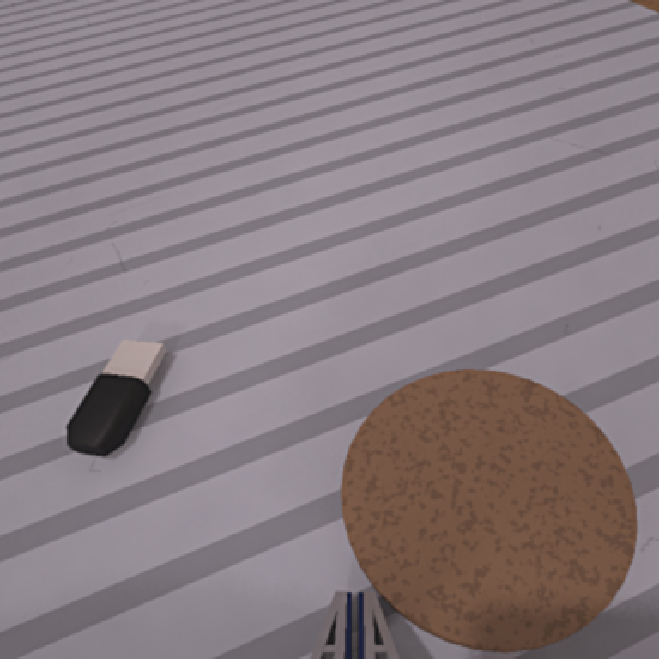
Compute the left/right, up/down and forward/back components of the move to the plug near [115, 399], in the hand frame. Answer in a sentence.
In the end effector's own frame, reaching the plug near [115, 399] takes a move of 8.6 cm left, 4.9 cm up and 5.3 cm forward.
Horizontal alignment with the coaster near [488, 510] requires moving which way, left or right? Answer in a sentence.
Measured against the claw, the coaster near [488, 510] lies right.
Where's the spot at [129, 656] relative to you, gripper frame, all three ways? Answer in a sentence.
The fingertips will meet the spot at [129, 656] after a gripper-frame move of 6.2 cm left, 1.4 cm down and 0.6 cm forward.
